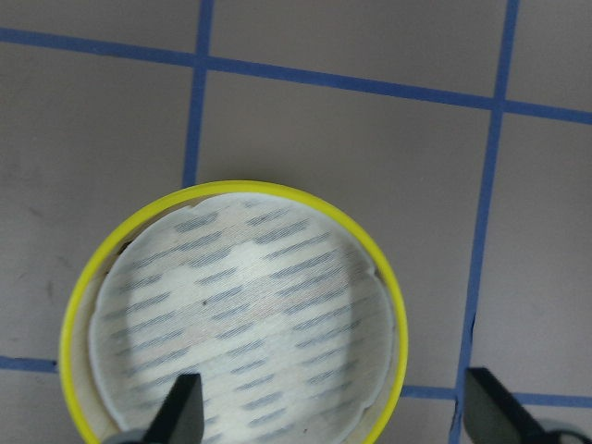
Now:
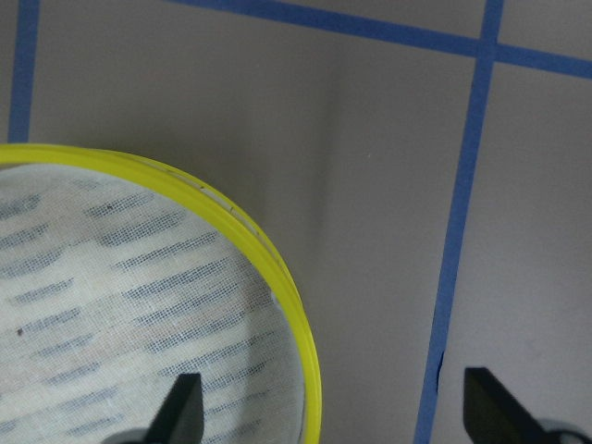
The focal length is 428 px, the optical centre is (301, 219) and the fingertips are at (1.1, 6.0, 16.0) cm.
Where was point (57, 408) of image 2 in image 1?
[226, 355]
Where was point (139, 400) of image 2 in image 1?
[280, 347]
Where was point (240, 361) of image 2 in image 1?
[345, 318]
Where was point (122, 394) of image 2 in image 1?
[269, 343]
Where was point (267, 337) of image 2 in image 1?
[363, 301]
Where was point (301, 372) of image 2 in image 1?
[391, 321]
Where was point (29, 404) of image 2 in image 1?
[208, 353]
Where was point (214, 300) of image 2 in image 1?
[328, 277]
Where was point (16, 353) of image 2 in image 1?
[202, 317]
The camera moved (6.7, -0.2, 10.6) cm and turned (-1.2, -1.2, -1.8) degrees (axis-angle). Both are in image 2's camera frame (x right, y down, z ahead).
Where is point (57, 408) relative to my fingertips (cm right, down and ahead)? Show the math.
Match in image 1: (226, 355)
Lens distortion: small
With the camera's turn undone = (226, 355) rotated by (1.2, 1.2, 1.8) degrees = (232, 342)
Parallax in x = 232 - 57 = 175 px
Pixels from centre = 232 - 301 = -69 px
Depth = (focal length * move right - pixels from centre * move ahead) / parallax = (428 * 6.7 - (-69) * 10.6) / 175 = (2867.6 - (-731.4)) / 175 = 3599 / 175 = 20.6 cm
Right of the camera = (x - centre x) * depth / focal length = (57 - 301) * 20.6 / 428 = -11.7 cm
Down from the camera = (y - centre y) * depth / focal length = (408 - 219) * 20.6 / 428 = 9.1 cm
Offset = (right, down, depth) - fingertips = (-11.7, 9.1, 20.6) - (1.1, 6.0, 16.0) = (-12.8, 3.1, 4.6) cm
Between the fingers? no
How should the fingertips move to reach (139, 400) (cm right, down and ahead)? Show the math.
Match in image 1: (280, 347)
Lens distortion: small
With the camera's turn undone = (280, 347) rotated by (1.2, 1.2, 1.8) degrees = (285, 337)
Parallax in x = 285 - 139 = 146 px
Pixels from centre = 285 - 301 = -16 px
Depth = (focal length * move right - pixels from centre * move ahead) / parallax = (428 * 6.7 - (-16) * 10.6) / 146 = (2867.6 - (-169.6)) / 146 = 3037.2 / 146 = 20.8 cm
Right of the camera = (x - centre x) * depth / focal length = (139 - 301) * 20.8 / 428 = -7.9 cm
Down from the camera = (y - centre y) * depth / focal length = (400 - 219) * 20.8 / 428 = 8.8 cm
Offset = (right, down, depth) - fingertips = (-7.9, 8.8, 20.8) - (1.1, 6.0, 16.0) = (-9.0, 2.8, 4.8) cm
Between the fingers? no
